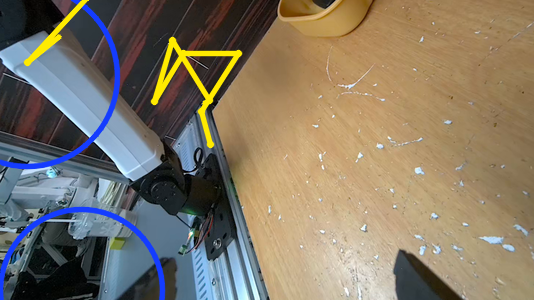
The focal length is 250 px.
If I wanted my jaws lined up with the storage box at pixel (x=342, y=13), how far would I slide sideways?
Just about 8.5 cm right.
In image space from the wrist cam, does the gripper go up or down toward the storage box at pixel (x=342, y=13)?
Up.
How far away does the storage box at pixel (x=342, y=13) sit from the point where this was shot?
I'd say 34.6 cm.
